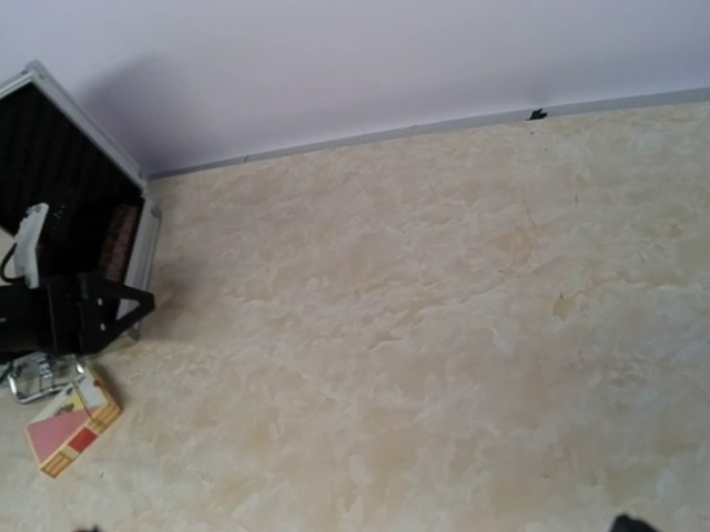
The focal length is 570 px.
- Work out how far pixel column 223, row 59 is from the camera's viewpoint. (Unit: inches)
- Approx. 24.2in.
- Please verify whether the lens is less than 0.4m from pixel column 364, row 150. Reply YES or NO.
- NO.
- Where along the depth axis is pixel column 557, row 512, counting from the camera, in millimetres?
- Approx. 313mm.
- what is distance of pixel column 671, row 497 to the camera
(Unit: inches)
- Approx. 11.5in.
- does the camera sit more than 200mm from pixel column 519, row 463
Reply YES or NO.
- YES.
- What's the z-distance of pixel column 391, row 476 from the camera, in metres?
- Approx. 0.368m.
